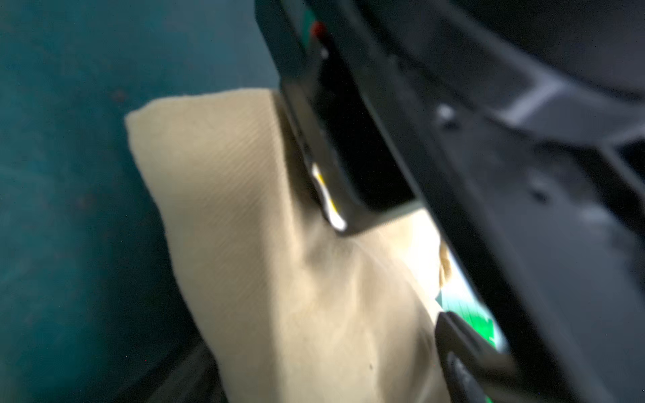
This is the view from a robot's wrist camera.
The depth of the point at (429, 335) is 95 mm.
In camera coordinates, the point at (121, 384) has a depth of 73 mm.
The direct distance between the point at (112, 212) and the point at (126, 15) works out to 65 mm.
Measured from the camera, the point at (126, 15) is 80 mm away.
